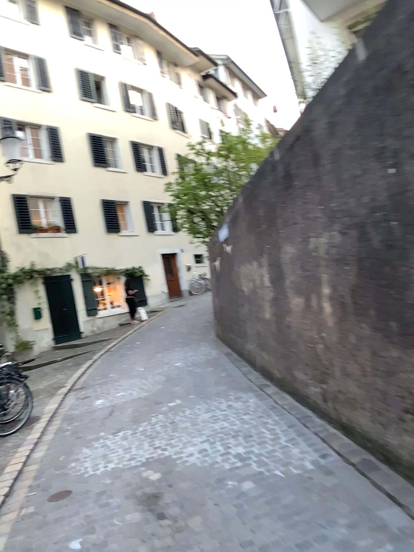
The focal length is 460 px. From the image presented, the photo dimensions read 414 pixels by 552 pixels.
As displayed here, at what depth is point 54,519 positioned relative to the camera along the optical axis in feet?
10.3

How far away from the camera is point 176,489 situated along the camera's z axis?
10.6 ft

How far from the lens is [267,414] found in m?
4.49

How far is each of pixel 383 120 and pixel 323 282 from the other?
1.46m

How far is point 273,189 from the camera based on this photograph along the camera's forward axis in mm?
4957

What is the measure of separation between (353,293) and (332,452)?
1165 millimetres

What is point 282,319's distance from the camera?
15.9ft

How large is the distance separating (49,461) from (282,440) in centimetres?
223

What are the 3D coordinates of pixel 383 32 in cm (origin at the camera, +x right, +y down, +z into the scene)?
(101, -134, 260)

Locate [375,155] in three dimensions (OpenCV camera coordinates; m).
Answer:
(1.03, -0.70, 2.80)

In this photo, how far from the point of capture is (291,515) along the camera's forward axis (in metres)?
2.63

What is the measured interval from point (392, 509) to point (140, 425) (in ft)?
9.69

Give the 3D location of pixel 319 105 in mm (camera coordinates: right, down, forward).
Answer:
(893, -1297, 3621)

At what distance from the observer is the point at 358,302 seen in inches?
126

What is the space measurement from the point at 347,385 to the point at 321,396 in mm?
567

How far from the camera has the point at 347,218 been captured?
10.7ft

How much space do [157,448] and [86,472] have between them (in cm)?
63

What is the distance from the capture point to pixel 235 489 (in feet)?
10.0
